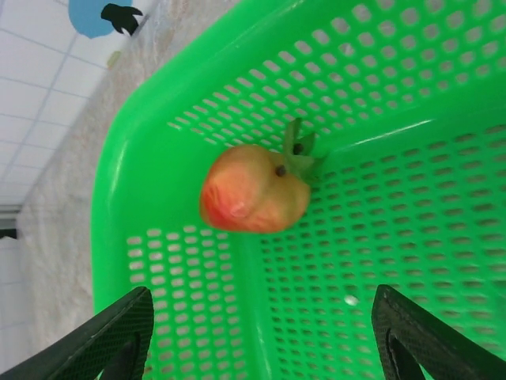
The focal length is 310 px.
Query: I want to know how far the green basket at column 158, row 119 is from the camera. No need to be exact.
Result: About 0.16 metres
Query: Please give the horizontal and the vertical move that line up the jaws with the green basket at column 158, row 119. No need to be exact.
Result: Left: 0.05 metres and up: 0.04 metres
Query: How far off are the gripper fingertips from the red strawberry at column 253, row 190? No need to be exact.
Result: About 0.07 metres
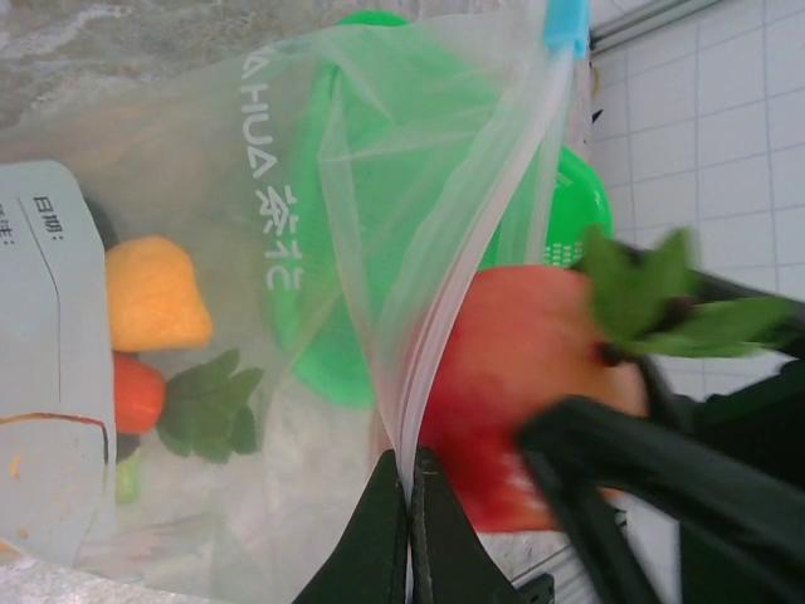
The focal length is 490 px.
Query: I want to know how far the orange citrus is from the camera. No need to be exact.
Result: About 0.26 metres
Query: How far off are the gripper fingertips from the carrot? No need to be exact.
Result: About 0.24 metres
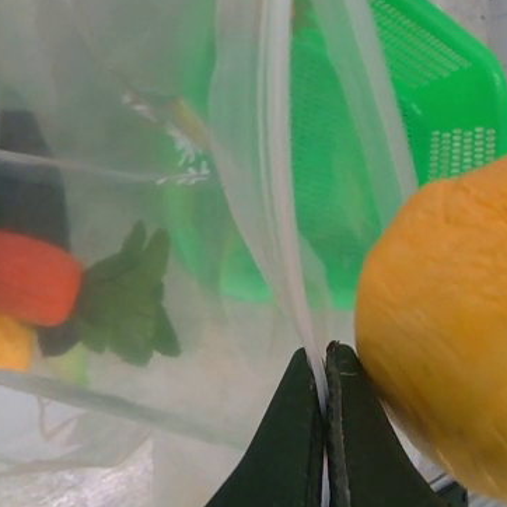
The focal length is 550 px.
Query: I want to know how far the red strawberry at column 21, row 275 is from the camera. No need to be exact.
Result: About 0.29 metres
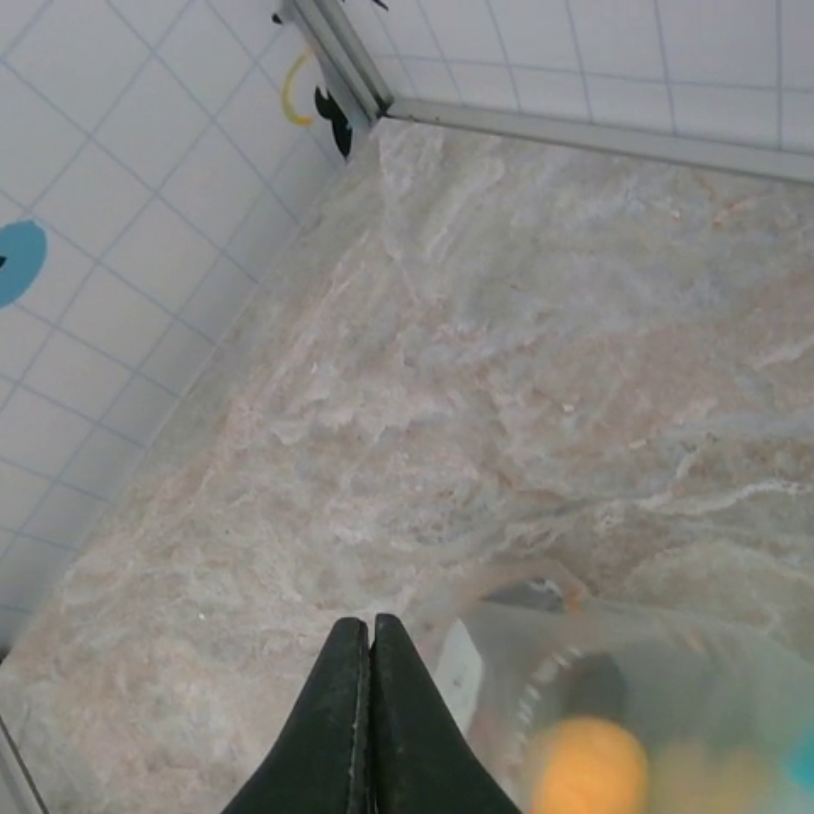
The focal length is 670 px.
Query: I want to know how far the blurred orange food is from the camera. No need to be exact.
Result: About 0.29 metres
